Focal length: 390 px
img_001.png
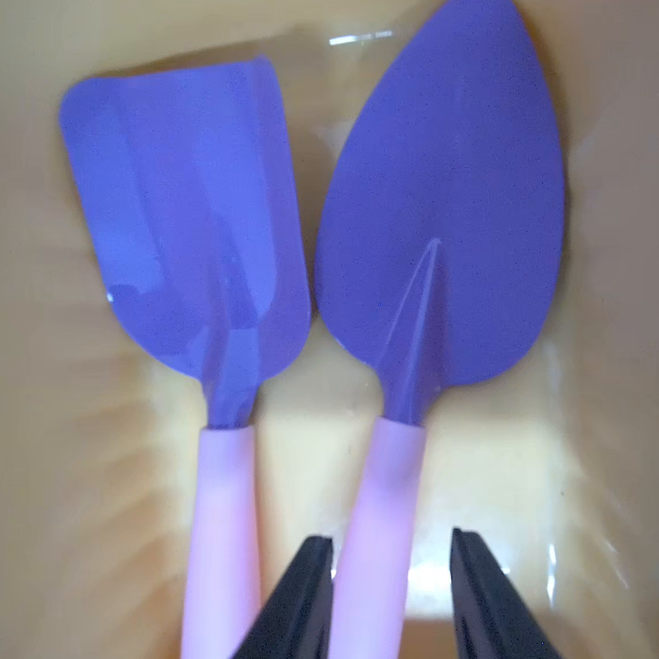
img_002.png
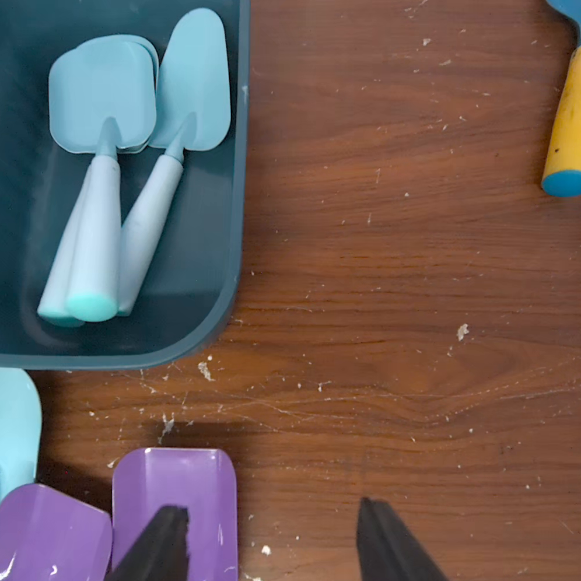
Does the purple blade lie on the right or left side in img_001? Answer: Right
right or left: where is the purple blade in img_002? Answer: Left
